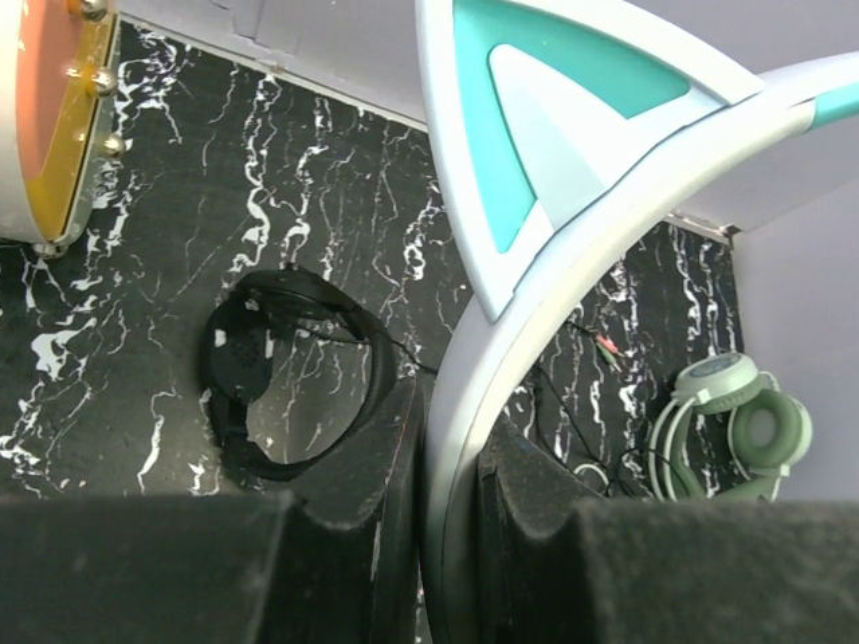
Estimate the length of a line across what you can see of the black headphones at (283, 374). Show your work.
True span: about 16.1 cm
Endpoints: (224, 455), (344, 293)
Span in the image = sqrt((344 - 224)^2 + (455 - 293)^2) = 202 px
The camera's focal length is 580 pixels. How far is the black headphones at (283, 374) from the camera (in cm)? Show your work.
Distance from the camera = focal length * true span / span in the image = 580 * 16.1 / 202 = 46.2 cm
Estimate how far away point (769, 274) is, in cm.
89.4
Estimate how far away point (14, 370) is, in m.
0.445
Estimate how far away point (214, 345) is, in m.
0.467
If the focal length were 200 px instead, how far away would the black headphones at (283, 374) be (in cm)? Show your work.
Distance from the camera = focal length * true span / span in the image = 200 * 16.1 / 202 = 15.9 cm
